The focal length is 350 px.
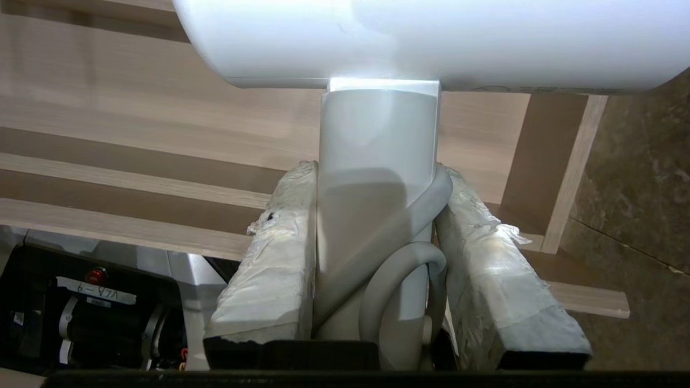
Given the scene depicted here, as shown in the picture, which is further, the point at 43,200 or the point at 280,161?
the point at 280,161

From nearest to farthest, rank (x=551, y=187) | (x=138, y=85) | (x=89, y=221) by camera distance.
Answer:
(x=89, y=221), (x=551, y=187), (x=138, y=85)

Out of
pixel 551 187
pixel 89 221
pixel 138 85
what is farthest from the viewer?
pixel 138 85

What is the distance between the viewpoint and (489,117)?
45.5 centimetres

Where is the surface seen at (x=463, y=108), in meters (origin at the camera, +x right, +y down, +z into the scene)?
(0.155, -0.112, 0.454)

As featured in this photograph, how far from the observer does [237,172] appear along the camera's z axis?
0.447 m

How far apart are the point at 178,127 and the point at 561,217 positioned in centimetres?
48.3

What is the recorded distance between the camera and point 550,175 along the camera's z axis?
1.239 feet

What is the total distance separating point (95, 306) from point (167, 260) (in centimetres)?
19.0

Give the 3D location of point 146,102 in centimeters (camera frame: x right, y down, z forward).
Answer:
(-26.8, -12.4, 46.8)

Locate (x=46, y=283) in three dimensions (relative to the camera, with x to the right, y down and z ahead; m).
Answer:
(-0.497, 0.149, 0.576)

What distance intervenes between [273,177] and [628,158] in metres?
0.444

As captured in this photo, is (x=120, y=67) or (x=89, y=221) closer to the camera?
(x=89, y=221)

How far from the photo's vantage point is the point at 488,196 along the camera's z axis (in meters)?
0.480

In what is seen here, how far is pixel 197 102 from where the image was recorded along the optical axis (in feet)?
1.528

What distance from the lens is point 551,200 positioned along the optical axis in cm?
37.0

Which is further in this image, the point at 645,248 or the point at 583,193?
the point at 583,193

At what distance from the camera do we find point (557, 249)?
0.396 metres

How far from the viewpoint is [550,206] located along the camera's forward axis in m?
0.368

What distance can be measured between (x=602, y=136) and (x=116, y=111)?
2.187 feet

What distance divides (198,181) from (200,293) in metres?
0.237

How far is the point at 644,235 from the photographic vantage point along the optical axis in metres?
0.389

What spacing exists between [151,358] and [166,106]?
1.550ft
